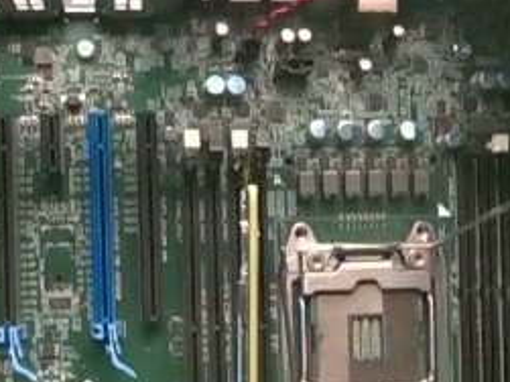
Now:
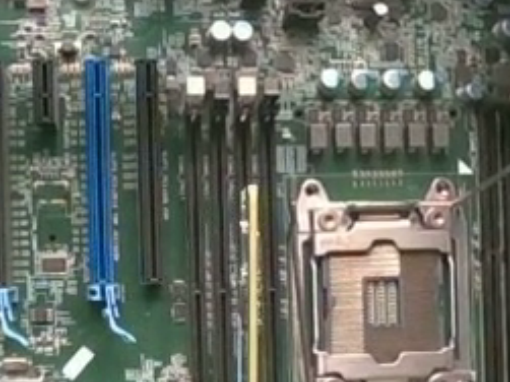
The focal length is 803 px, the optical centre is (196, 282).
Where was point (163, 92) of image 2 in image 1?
[162, 142]
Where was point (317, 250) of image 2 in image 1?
[306, 290]
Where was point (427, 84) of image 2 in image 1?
[409, 133]
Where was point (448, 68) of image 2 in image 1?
[428, 117]
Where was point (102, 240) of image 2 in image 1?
[105, 281]
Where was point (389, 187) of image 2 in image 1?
[373, 229]
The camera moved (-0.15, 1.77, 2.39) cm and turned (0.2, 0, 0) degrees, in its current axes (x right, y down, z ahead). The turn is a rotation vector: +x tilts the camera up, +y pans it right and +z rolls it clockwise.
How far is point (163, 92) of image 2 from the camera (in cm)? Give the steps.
Same point in image 1: (162, 142)
Lens distortion: small
Corrected for the turn = (162, 142) rotated by (-0.2, 0, 0) degrees = (162, 145)
Shift in y = 145 - 92 = 53 px
Pixels from centre = 145 - 282 = -137 px
Depth = (focal length * move down - pixels from centre * move ahead) / shift = (803 * 1.77 - (-137) * 2.39) / 53 = (1421.31 - (-327.43)) / 53 = 1748.74 / 53 = 33.0 cm
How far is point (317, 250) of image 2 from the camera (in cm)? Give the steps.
Same point in image 1: (306, 290)
Lens distortion: small
Corrected for the turn = (306, 290) rotated by (-0.2, 0, 0) degrees = (306, 293)
Shift in y = 293 - 250 = 43 px
Pixels from centre = 293 - 282 = 11 px
Depth = (focal length * move down - pixels from centre * move ahead) / shift = (803 * 1.77 - 11 * 2.39) / 43 = (1421.31 - 26.29) / 43 = 1395.02 / 43 = 32.4 cm
